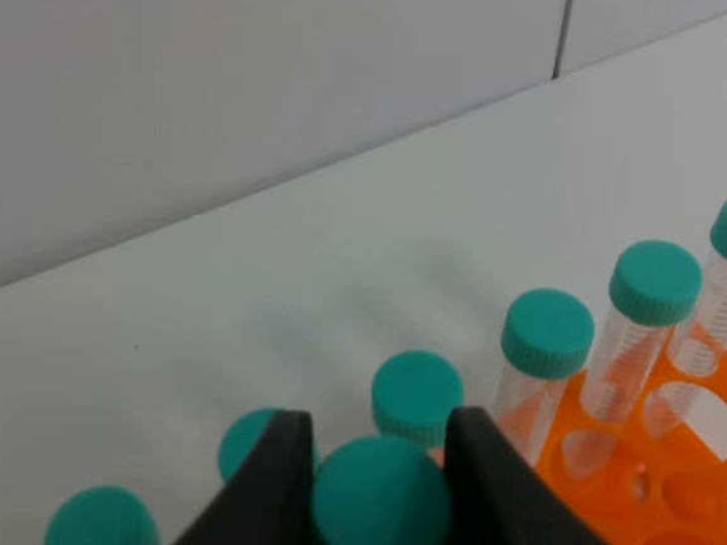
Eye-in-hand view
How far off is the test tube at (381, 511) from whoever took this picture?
4.3 inches
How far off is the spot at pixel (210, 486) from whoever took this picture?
10.6 inches
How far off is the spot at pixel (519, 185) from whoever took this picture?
15.0 inches
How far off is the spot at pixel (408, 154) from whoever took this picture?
15.7 inches
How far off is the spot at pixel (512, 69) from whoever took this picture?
16.7 inches
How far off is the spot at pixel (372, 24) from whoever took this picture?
14.0 inches
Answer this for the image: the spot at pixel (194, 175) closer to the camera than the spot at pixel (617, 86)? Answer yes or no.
yes
